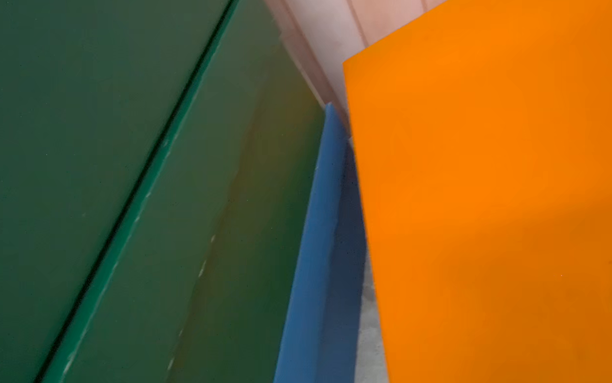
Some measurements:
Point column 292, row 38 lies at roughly 43.0 cm from the camera.
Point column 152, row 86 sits 16.7 cm from the camera.
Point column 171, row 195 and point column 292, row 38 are 32.5 cm apart.
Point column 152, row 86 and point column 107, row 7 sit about 3.2 cm from each other.
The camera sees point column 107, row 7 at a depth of 15.6 cm.
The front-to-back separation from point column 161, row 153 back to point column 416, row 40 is 15.6 cm.
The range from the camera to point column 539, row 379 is 13.4 cm.
